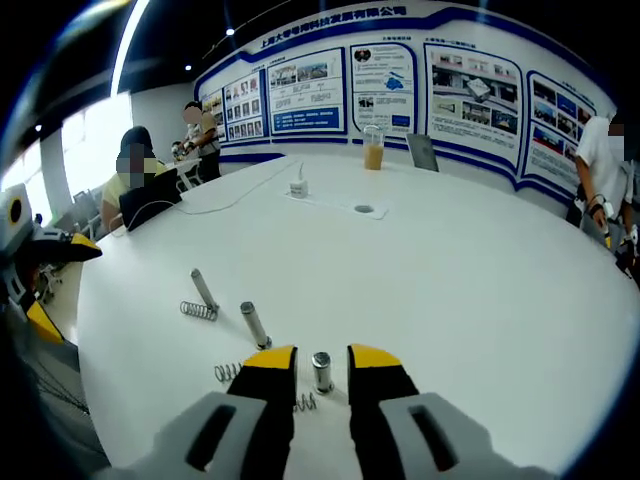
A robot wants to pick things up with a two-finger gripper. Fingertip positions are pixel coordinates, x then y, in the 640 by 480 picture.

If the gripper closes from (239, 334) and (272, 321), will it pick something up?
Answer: Yes

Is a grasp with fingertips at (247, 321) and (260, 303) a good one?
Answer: No

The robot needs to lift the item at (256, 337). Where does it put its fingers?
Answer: [[237, 329], [275, 326]]

